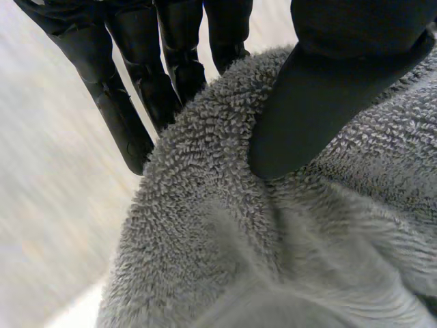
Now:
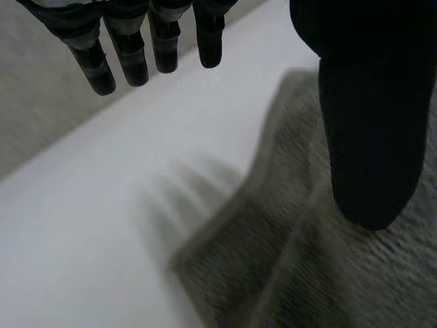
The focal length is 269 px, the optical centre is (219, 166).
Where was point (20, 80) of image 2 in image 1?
[57, 248]
